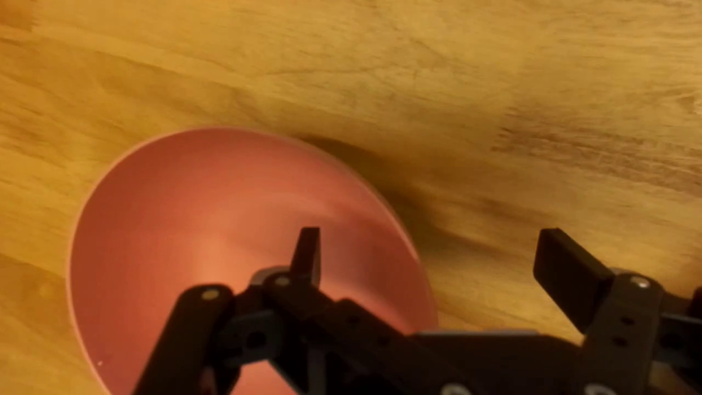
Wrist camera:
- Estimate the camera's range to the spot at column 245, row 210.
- 237 millimetres
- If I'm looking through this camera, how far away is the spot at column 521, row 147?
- 203 millimetres
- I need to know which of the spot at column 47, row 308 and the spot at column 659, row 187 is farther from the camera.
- the spot at column 47, row 308
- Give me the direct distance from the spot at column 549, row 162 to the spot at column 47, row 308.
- 354 millimetres
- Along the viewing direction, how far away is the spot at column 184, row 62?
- 234 millimetres
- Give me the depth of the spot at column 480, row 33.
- 197 millimetres
